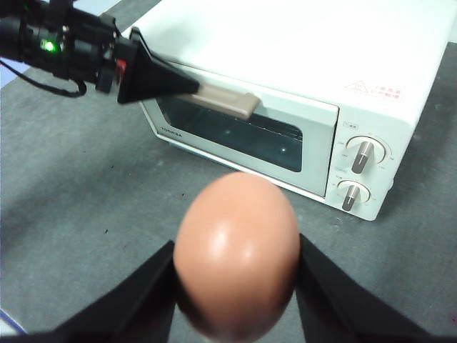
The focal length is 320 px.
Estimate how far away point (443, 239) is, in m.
0.407
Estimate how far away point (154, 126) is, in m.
0.523
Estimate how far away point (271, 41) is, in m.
0.360
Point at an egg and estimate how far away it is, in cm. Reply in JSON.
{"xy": [237, 248], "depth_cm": 9.0}
